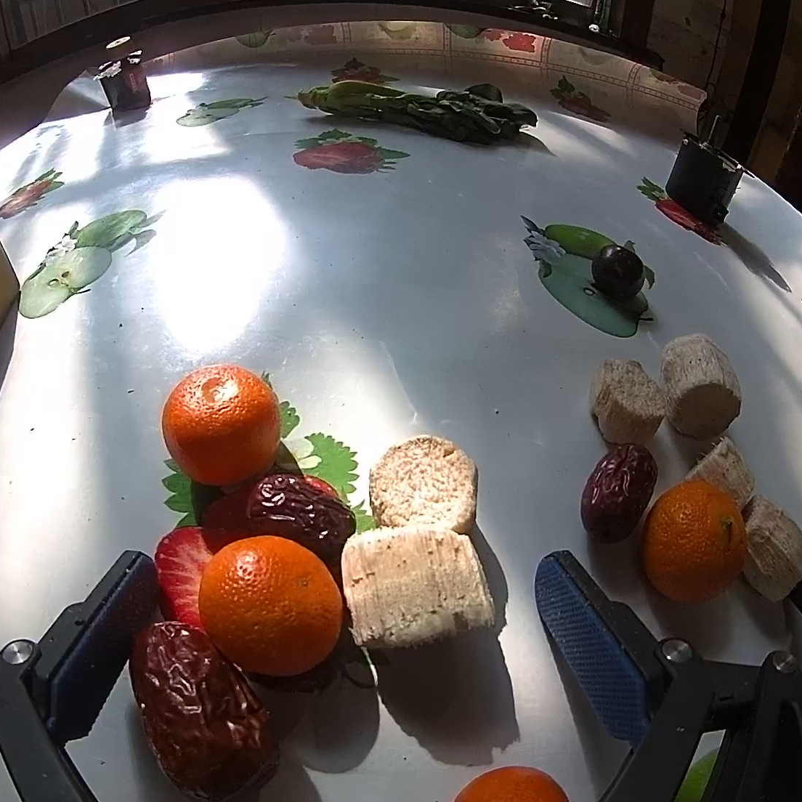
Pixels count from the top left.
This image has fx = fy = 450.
> Which side of the pale cut chunk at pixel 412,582 is the midpoint between the pale cut chunk and the wrinkled red date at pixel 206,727, left or right?
left
> Pulled directly away from the camera, would the wrinkled red date lead the way ahead of the orange at pixel 219,418?
no
> To grab the pale cut chunk from the side while staying clear of the wrinkled red date, approach from its right or left side, camera's view?
right
